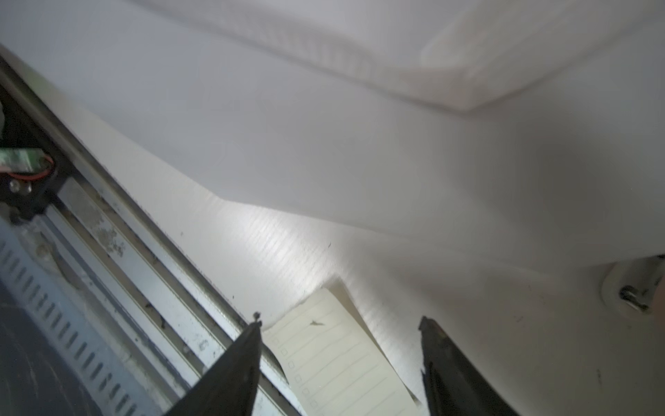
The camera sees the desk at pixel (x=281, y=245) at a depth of 18.4 cm.
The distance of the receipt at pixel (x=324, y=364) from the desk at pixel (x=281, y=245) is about 8.9 cm.
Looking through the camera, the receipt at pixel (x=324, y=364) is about 17.5 cm away.
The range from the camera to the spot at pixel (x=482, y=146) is 16.7 cm.
